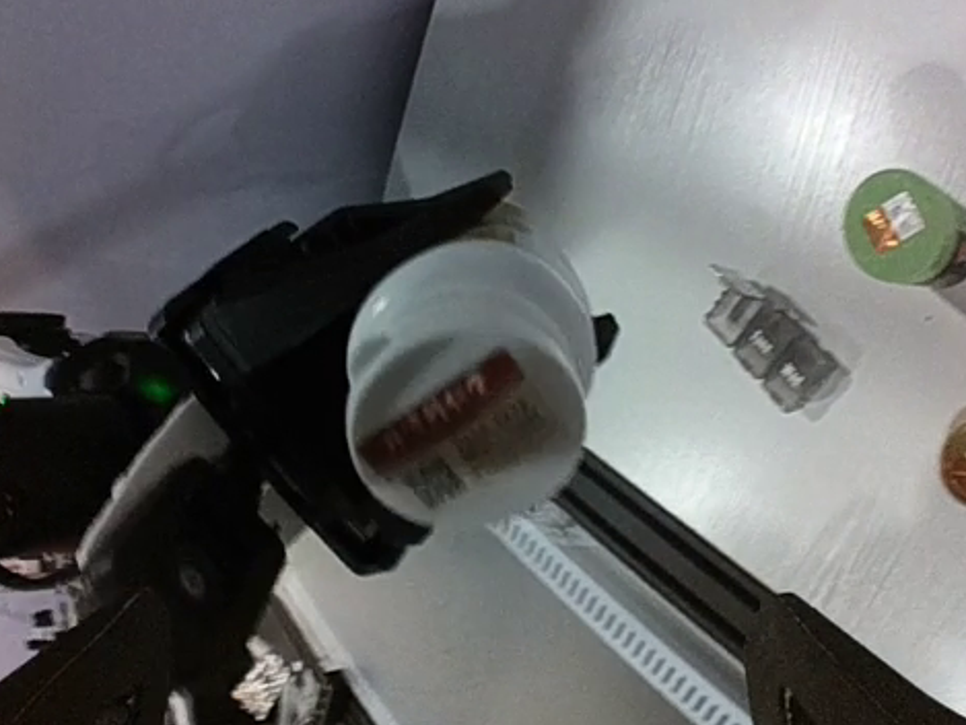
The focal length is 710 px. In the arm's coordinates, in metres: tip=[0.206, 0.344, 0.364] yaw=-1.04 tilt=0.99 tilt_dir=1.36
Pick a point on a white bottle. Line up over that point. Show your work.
White bottle: pixel (472, 340)
Where the gripper would land: (943, 434)
Gap right in the picture ≈ -0.005 m
Gap up in the picture ≈ 0.045 m
Picture right, in the arm's axes = (cos(yaw), sin(yaw)) = (cos(-1.04), sin(-1.04)) = (0.506, -0.862)
Picture up, in the arm's axes = (-sin(yaw), cos(yaw)) = (0.862, 0.506)
Move = gap right × picture right + gap up × picture up = -0.005 × (0.506, -0.862) + 0.045 × (0.862, 0.506) = (0.036, 0.027) m
Target = tip + move = (0.206, 0.344) + (0.036, 0.027) = (0.242, 0.371) m
Length of the move = √(0.036² + 0.027²) = 0.045 m
Lined up before the move (within 0.02 m)? 0.045 ≥ 0.02, so no
